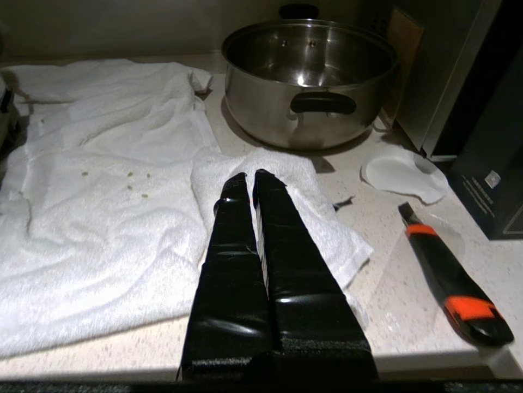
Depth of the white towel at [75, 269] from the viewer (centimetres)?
36.0 centimetres.
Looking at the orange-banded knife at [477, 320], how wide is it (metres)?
0.035 metres.
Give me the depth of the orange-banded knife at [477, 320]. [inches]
11.8 inches.
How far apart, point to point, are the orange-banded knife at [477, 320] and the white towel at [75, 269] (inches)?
14.8 inches.
